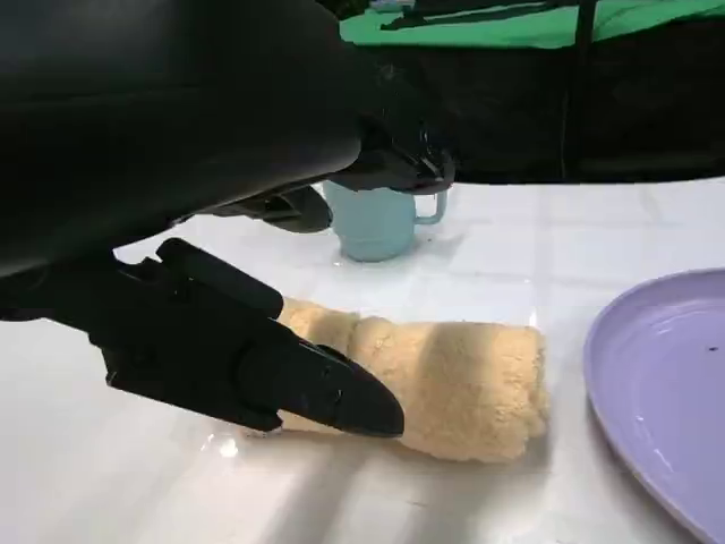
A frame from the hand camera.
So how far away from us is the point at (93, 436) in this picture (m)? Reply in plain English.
Roughly 0.274 m.

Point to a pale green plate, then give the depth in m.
This image doesn't seem to have a pale green plate in it.

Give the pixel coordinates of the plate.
(668, 374)

